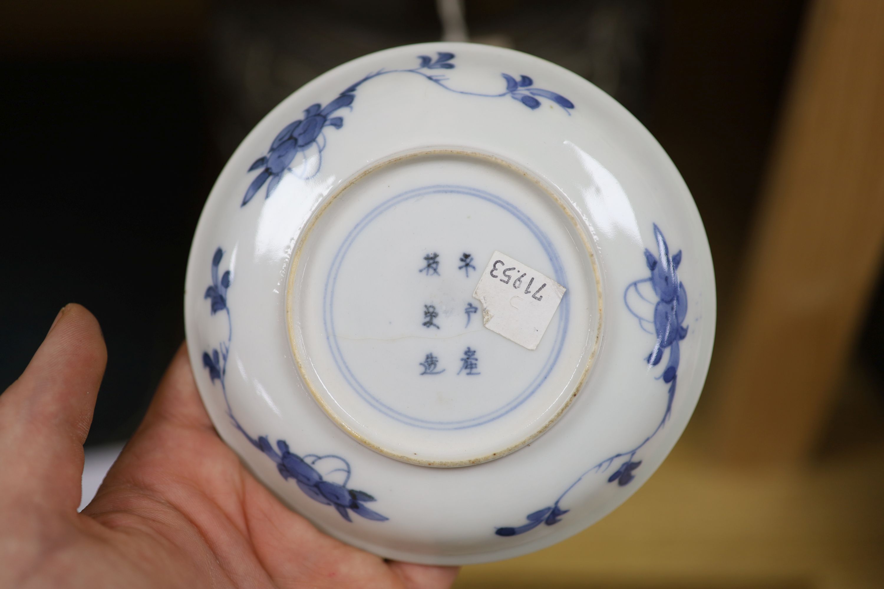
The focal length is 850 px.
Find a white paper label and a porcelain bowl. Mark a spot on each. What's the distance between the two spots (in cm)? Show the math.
White paper label: at (517, 300), depth ≈ 21.8 cm
Porcelain bowl: at (450, 304), depth ≈ 21.9 cm
Offset across the image ≈ 1.7 cm
Depth offset = 21.9 - 21.8 = 0.1 cm
Straight-line distance = √(offset across the image² + depth offset²) = √(1.7² + 0.1²) = 1.7 cm
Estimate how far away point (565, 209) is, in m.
0.215
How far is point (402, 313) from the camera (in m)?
0.219
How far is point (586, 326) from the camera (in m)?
0.217
